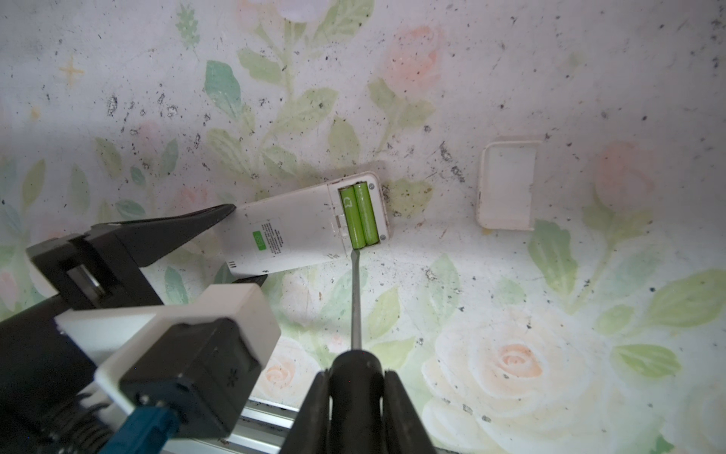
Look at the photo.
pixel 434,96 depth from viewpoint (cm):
18.7
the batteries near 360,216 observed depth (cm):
18.7
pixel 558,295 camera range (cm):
18.1
